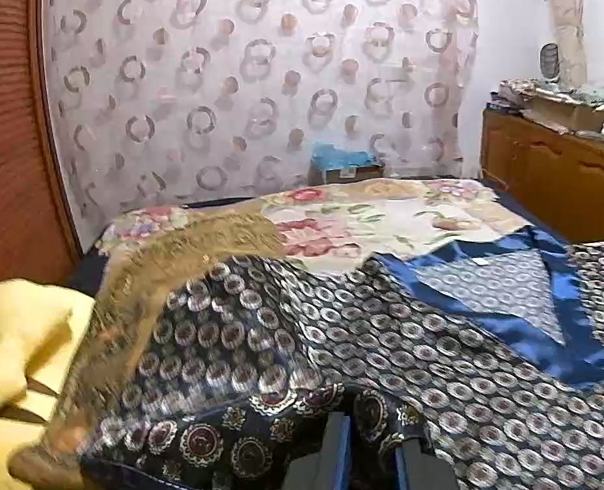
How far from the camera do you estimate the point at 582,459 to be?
178mm

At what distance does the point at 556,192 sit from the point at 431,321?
1762mm

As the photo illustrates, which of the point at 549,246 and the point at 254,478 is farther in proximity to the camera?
the point at 549,246

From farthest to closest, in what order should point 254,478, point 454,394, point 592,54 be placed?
point 592,54 → point 454,394 → point 254,478

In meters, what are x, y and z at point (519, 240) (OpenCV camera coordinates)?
(0.269, -0.014, 0.450)

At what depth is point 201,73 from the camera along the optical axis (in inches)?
72.97

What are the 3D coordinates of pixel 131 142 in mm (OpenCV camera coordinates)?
(-891, -558, 1909)

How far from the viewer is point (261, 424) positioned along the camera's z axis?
13.2cm

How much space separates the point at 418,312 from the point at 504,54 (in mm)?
2360

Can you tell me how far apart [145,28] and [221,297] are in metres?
1.976

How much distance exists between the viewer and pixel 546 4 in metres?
1.819

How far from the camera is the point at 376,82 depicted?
2011mm

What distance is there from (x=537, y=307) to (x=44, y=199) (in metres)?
1.187

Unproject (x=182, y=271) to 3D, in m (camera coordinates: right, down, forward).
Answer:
(-0.105, 0.020, 0.340)

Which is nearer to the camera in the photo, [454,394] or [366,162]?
[454,394]

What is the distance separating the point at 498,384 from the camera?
25.1 cm

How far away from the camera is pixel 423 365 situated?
279 mm

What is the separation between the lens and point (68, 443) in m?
0.205

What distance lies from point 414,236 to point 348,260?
9.61 inches

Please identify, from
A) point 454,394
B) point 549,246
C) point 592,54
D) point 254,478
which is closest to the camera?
point 254,478

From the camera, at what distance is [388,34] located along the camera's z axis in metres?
1.897

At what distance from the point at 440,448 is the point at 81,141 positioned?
7.145ft
